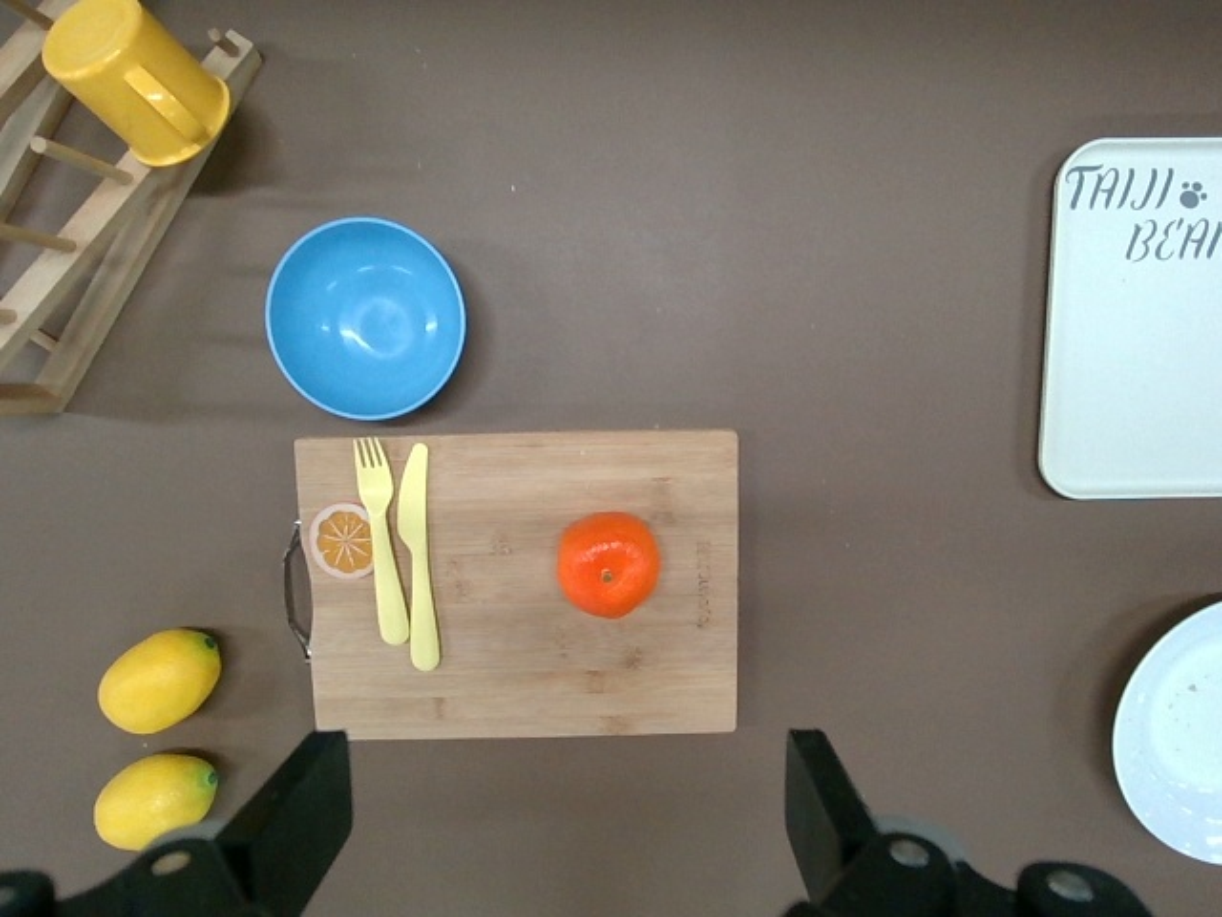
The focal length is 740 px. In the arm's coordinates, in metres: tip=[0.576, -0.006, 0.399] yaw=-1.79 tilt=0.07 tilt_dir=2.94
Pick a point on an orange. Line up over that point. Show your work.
Orange: pixel (608, 562)
Going straight down, the gripper lands at: (602, 468)
Error right in the picture ≈ 0.003 m
Error up in the picture ≈ -0.055 m
Picture right, in the arm's axes = (cos(yaw), sin(yaw)) = (cos(-1.79), sin(-1.79)) = (-0.217, -0.976)
Picture up, in the arm's axes = (-sin(yaw), cos(yaw)) = (0.976, -0.217)
Move = error right × picture right + error up × picture up = 0.003 × (-0.217, -0.976) + (-0.055) × (0.976, -0.217) = (-0.054, 0.009) m
Goal = tip + move = (0.576, -0.006) + (-0.054, 0.009) = (0.522, 0.003) m
Length of the move = √((-0.054)² + 0.009²) = 0.055 m
Already lined up (within 0.02 m)? 0.055 ≥ 0.02, so no
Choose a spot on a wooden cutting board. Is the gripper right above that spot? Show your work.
Wooden cutting board: pixel (531, 667)
Going straight down, the gripper lands at: (602, 468)
Error right in the picture ≈ -0.058 m
Error up in the picture ≈ -0.153 m
Picture right, in the arm's axes = (cos(yaw), sin(yaw)) = (cos(-1.79), sin(-1.79)) = (-0.217, -0.976)
Picture up, in the arm's axes = (-sin(yaw), cos(yaw)) = (0.976, -0.217)
Move = error right × picture right + error up × picture up = -0.058 × (-0.217, -0.976) + (-0.153) × (0.976, -0.217) = (-0.137, 0.090) m
Goal = tip + move = (0.576, -0.006) + (-0.137, 0.090) = (0.439, 0.084) m
Length of the move = √((-0.137)² + 0.090²) = 0.164 m
Lined up (within 0.02 m)? 0.164 ≥ 0.02, so no
